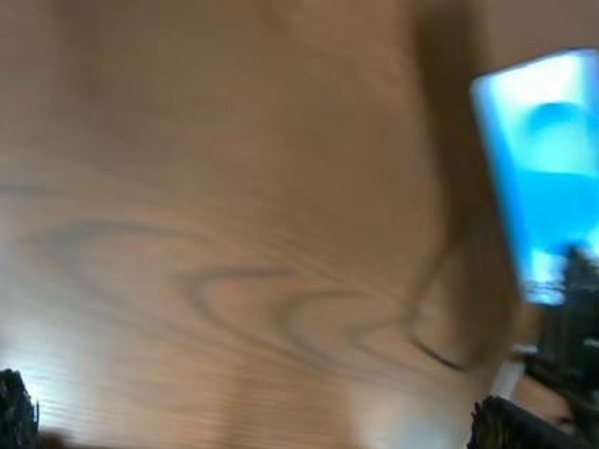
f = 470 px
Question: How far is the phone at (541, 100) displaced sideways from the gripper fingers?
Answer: 18 cm to the right

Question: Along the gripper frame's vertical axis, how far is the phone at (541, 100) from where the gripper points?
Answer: 3 cm up

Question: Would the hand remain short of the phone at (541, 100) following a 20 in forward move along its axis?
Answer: no

